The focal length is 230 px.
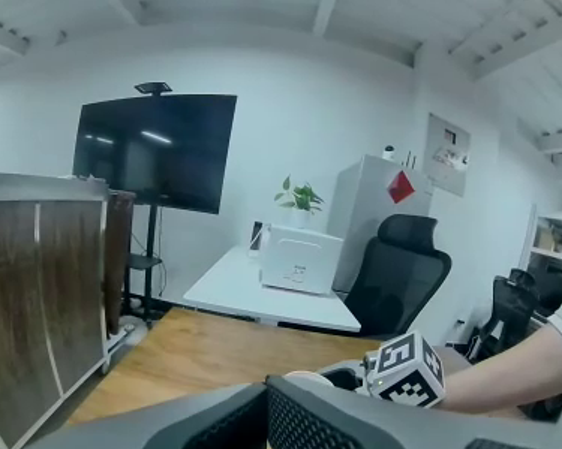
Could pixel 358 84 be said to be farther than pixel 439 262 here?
Yes

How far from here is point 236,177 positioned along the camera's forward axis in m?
1.83

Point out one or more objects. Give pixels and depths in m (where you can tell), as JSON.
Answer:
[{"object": "wall screen", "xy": [153, 154], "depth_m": 1.297}, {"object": "cart", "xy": [6, 310]}]

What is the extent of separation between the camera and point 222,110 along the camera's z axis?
126.7cm

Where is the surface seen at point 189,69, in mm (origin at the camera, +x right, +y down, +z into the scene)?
(-758, -1388, 1773)

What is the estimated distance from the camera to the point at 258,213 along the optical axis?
184.7 centimetres

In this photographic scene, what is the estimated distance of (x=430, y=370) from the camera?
190mm

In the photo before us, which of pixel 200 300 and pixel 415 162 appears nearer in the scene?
pixel 200 300

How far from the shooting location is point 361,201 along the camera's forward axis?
1324 millimetres

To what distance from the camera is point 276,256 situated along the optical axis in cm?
89.6

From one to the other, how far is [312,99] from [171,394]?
209.1 centimetres

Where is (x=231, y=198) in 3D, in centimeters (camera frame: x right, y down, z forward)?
(-39.7, -21.9, 183.3)

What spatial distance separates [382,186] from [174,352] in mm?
1346

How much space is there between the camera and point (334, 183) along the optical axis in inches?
73.74

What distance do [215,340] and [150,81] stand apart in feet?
7.43

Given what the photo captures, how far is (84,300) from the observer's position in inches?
29.58

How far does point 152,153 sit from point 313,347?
1406 millimetres

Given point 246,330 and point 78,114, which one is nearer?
point 246,330
